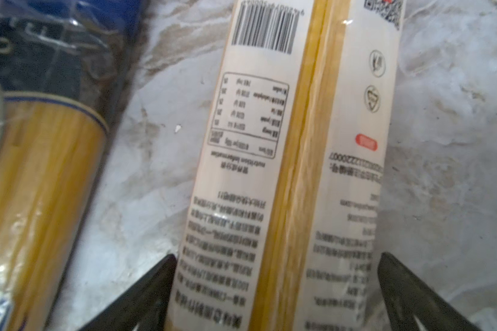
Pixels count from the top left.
<question>Estimate depth: the noodle package @ (276, 119). I need it in inches. Just the number.</question>
<answer>3.2</answer>
<question>Would the tool's pointing direction hit within 1 in of the noodle package @ (276, 119)? True or false?</question>
<answer>false</answer>
